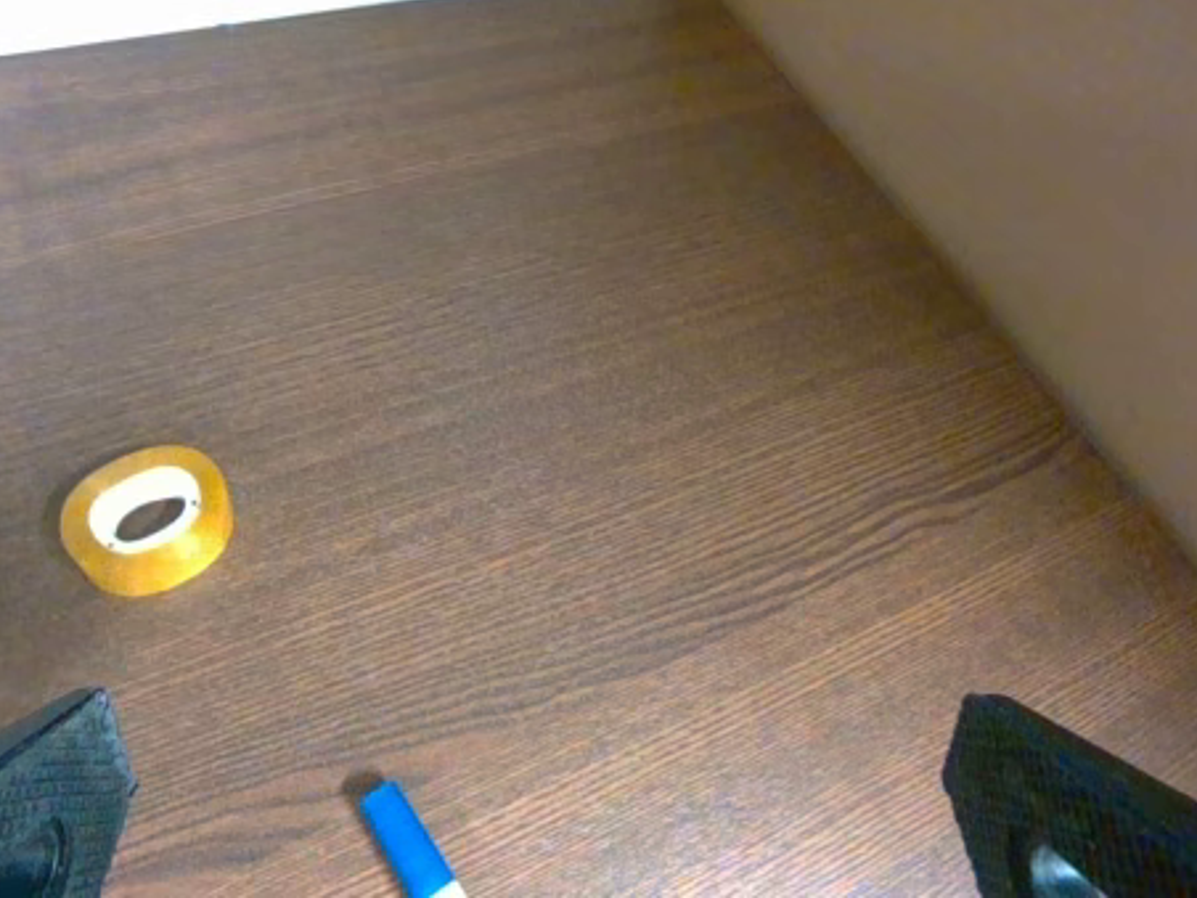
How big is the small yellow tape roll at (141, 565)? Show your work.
Actual span ≈ 5.3 cm
Opposite edges: (122, 460), (173, 587)
Apparent span = √((173 - 122)² + (587 - 460)²) = 137 px
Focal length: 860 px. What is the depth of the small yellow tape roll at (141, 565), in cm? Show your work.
Depth = focal length · actual span / apparent span = 860 · 5.3 / 137 = 33.3 cm
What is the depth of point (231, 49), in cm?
48.4
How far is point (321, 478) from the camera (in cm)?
35.7
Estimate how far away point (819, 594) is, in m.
0.368
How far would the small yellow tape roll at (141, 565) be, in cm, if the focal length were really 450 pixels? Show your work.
Depth = focal length · actual span / apparent span = 450 · 5.3 / 137 = 17.4 cm
